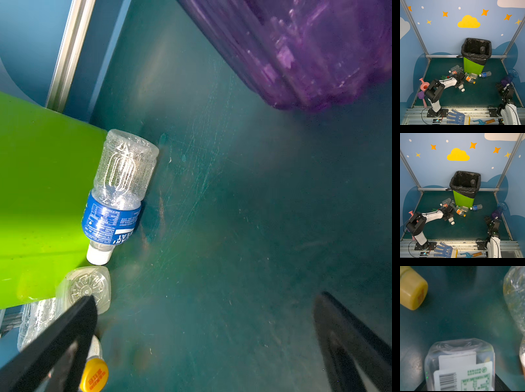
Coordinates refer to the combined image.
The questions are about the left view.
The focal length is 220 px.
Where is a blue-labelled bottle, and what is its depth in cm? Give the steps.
Position in the image: (110, 217)
Edges: (90, 192), (140, 207)
Apparent size = sqrt((140 - 90)^2 + (207 - 192)^2) = 52 px
Physical size ≈ 6.0 cm
Depth = focal length * physical size / apparent size = 220 * 6.0 / 52 = 25.4 cm
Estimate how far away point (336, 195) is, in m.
0.130
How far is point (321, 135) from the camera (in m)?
0.141
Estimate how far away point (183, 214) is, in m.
0.230
